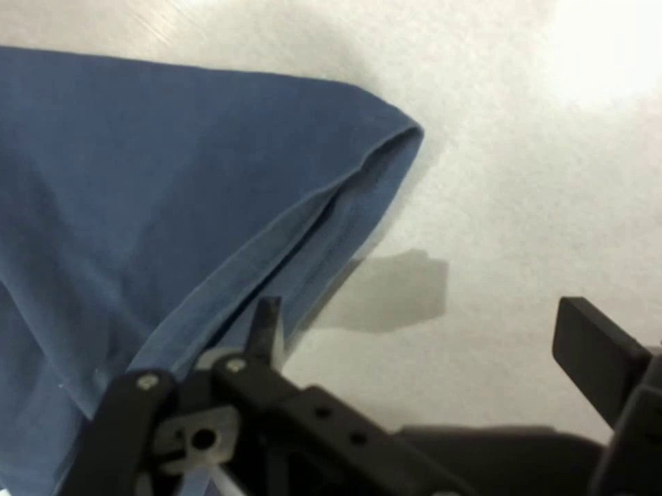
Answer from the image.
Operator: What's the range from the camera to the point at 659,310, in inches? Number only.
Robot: 9.6
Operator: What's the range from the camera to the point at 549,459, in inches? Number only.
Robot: 3.5
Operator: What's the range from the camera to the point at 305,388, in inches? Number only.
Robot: 3.9
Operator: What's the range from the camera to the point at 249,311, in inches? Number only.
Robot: 8.6
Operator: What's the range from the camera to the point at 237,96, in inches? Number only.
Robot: 9.0
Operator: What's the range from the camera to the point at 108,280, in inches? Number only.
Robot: 10.0
